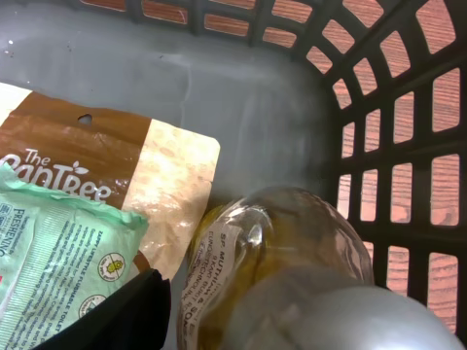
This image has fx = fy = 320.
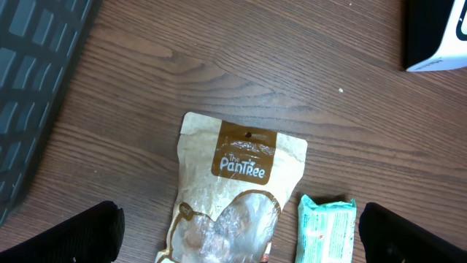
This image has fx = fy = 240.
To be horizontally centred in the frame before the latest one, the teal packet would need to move right.
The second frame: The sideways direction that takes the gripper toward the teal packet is right.
